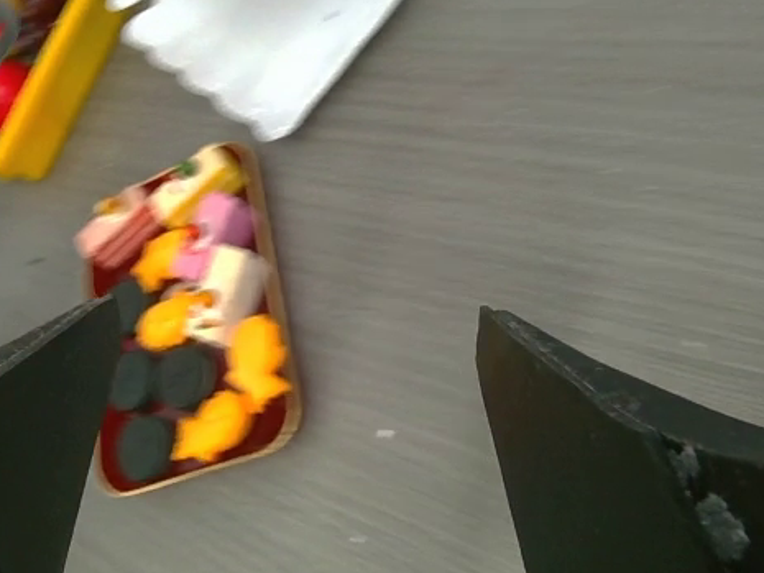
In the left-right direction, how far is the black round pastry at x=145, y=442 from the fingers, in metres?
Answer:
left by 0.110
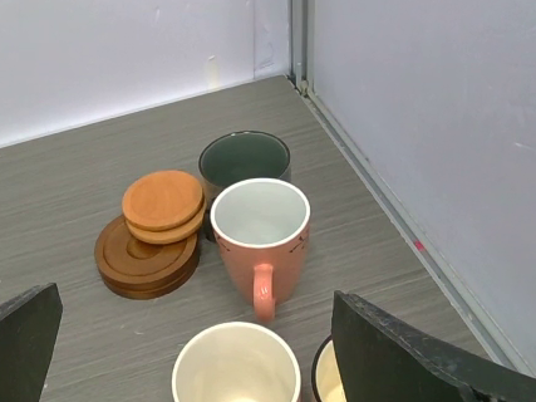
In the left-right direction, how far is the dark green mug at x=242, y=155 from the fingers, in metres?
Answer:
right by 0.044
